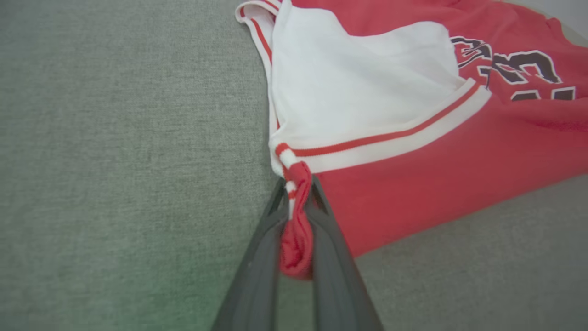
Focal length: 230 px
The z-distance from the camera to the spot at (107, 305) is 3 in.
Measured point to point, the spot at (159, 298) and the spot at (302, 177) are 3 in apart.
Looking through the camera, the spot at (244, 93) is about 5 in away.
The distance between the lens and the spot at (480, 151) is 5 in.
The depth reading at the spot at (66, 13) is 6 in.
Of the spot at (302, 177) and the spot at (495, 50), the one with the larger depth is the spot at (495, 50).
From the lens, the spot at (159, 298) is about 4 in away.
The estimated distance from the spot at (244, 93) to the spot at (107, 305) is 5 in.
